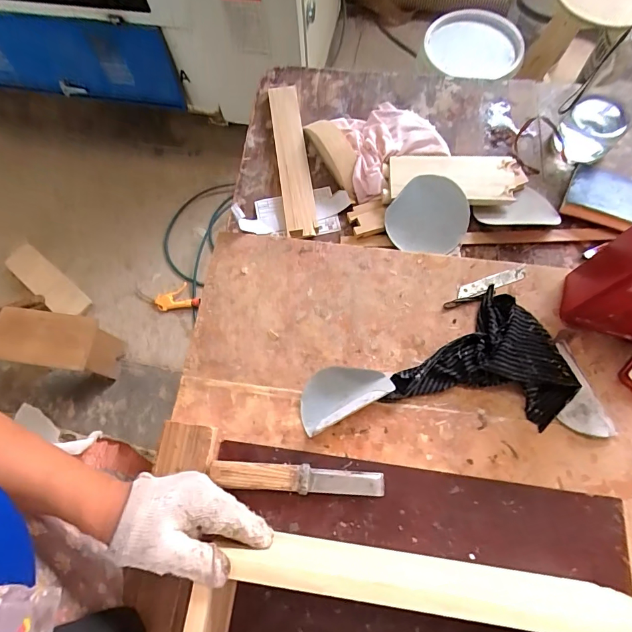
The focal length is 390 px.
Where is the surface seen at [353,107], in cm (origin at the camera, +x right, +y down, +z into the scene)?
(6.7, -36.9, 68.9)

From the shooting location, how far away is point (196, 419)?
481 mm

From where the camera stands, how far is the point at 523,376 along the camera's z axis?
460mm

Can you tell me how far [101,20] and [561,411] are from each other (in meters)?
1.534

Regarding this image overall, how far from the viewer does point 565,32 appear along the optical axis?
1275 mm

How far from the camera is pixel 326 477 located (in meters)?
0.446

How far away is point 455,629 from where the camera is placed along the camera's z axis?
1.289 feet

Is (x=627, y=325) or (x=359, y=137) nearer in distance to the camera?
(x=627, y=325)

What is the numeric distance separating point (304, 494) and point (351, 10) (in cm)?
236.9

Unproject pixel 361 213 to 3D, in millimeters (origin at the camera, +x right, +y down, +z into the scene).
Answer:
(68, -153, 579)

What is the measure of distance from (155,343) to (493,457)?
1125 mm

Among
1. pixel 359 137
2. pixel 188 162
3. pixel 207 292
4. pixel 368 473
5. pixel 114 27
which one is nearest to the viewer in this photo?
pixel 368 473

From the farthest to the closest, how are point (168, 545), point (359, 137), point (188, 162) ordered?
point (188, 162) > point (359, 137) > point (168, 545)

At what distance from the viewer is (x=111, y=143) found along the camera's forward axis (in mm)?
1566

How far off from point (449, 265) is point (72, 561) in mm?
534

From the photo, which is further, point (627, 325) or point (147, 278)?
point (147, 278)

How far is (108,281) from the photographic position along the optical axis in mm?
1525

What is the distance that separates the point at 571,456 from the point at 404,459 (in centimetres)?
19.4

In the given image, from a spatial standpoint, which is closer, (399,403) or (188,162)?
(399,403)

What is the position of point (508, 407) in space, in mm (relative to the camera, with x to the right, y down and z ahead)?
(234, 112, 471)

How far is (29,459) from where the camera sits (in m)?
0.314

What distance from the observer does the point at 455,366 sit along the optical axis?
0.479 m

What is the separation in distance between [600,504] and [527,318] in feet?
0.723
